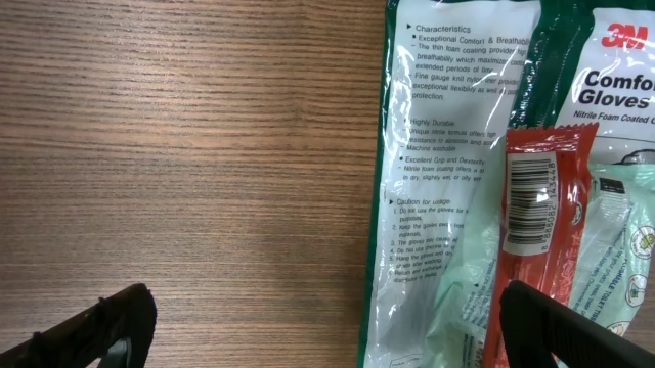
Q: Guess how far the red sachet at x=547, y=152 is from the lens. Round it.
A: 4 in
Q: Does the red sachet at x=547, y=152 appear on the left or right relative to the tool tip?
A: right
